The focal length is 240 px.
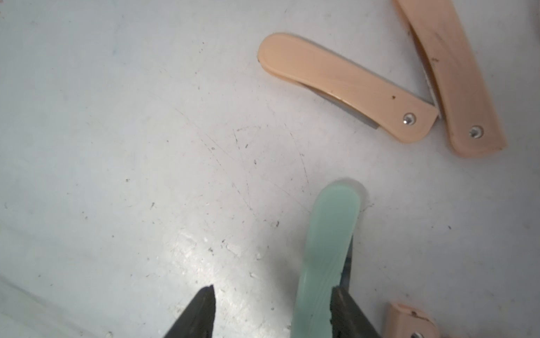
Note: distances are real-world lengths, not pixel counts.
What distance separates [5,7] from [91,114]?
129 mm

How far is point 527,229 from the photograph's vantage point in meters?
0.110

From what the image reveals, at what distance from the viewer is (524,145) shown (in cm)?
11.4

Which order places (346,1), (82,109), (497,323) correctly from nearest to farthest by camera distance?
(497,323) < (346,1) < (82,109)

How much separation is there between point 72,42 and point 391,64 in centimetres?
22.0

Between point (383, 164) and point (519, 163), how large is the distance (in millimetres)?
63

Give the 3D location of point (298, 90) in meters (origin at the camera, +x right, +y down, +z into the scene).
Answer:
(0.017, -0.043, 0.138)

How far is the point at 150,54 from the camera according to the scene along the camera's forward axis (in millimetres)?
160

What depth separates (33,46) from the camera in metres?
0.180

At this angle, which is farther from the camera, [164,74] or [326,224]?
[164,74]

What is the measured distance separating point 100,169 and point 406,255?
188 mm

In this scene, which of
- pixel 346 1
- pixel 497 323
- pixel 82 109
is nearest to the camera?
pixel 497 323

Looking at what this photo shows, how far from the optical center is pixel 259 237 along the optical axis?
132 millimetres

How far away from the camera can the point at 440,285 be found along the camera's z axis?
4.48 inches

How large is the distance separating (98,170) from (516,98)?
24.3 cm

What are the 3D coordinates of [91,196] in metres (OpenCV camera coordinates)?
(-0.116, 0.016, 0.155)

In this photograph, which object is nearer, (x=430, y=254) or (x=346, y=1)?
(x=430, y=254)

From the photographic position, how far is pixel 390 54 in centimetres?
13.1

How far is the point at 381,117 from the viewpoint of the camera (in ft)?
0.396

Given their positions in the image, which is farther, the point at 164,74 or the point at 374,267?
the point at 164,74

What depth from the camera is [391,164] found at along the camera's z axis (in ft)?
0.407

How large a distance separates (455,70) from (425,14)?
3.2 centimetres

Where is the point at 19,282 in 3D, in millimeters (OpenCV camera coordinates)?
(-164, 69, 157)
